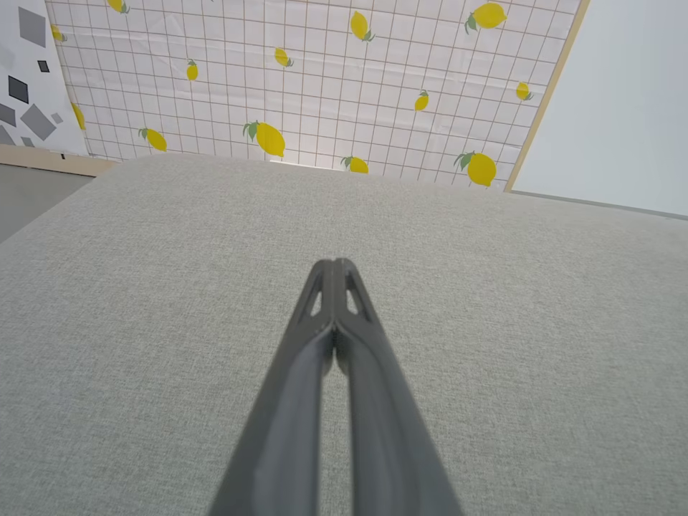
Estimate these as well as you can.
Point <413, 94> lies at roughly 34.0 in from the camera.
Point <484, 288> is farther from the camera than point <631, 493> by 4.1 in.
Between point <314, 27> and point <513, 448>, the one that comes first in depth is point <513, 448>.
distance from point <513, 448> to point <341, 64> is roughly 33.7 in
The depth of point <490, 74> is 32.7 in.
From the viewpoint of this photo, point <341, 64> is 32.6 in away.
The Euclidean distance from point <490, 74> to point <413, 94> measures 7.1 in.
